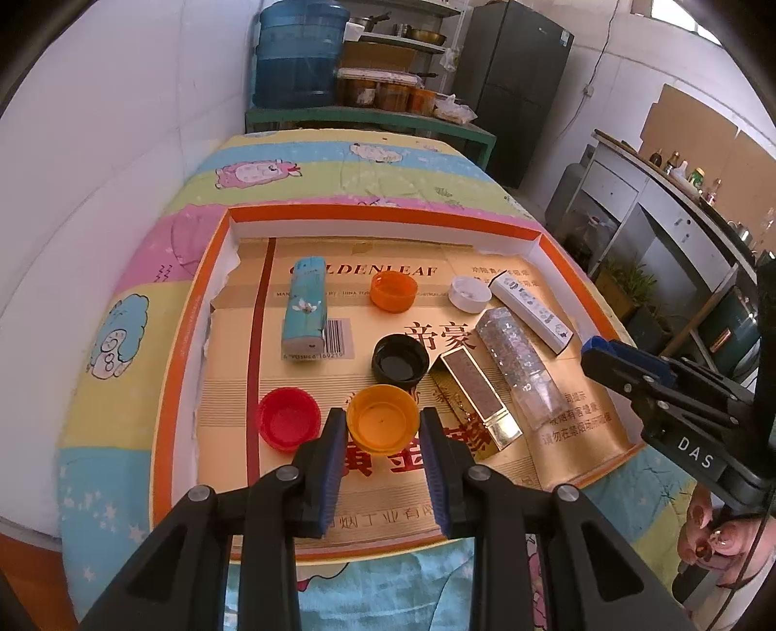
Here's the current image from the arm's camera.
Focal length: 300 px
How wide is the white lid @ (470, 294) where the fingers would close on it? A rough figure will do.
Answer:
0.03 meters
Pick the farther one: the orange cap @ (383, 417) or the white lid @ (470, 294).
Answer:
The white lid
